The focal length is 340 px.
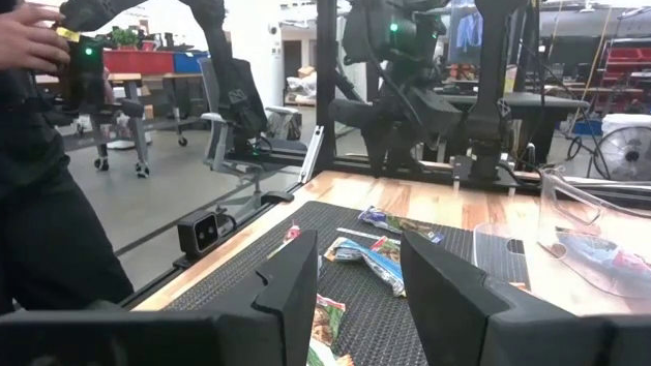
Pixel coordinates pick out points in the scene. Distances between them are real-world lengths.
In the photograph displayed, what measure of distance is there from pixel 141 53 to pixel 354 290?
11.840ft

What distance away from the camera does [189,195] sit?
9.526 ft

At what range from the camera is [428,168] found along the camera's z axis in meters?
0.785

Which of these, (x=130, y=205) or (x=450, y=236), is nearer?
(x=450, y=236)

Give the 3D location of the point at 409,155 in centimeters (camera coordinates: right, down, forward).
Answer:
(11.6, -3.8, 46.3)

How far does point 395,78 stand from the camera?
418mm

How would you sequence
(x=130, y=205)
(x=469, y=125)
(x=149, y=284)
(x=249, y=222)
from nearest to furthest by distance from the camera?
1. (x=149, y=284)
2. (x=249, y=222)
3. (x=469, y=125)
4. (x=130, y=205)

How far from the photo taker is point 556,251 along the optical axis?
468mm

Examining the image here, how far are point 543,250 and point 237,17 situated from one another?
160.90 inches

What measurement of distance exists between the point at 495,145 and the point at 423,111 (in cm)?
35.1

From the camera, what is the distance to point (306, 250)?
0.285 ft

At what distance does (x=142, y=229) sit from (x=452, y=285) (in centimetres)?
260.6

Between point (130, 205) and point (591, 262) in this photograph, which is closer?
point (591, 262)

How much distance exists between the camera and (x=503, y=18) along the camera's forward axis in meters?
0.572

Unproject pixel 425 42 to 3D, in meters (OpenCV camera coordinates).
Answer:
(0.121, -0.169, 0.403)

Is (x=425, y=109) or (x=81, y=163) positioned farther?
(x=81, y=163)

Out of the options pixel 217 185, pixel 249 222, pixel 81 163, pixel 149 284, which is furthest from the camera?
pixel 81 163

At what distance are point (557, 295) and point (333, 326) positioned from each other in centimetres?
26.9

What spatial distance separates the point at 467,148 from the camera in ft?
2.407

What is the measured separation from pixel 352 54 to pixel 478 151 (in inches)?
16.95

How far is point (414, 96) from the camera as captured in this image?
1.347 feet

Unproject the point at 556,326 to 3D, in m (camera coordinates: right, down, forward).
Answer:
(0.031, 0.019, 0.044)

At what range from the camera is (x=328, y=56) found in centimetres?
74.3
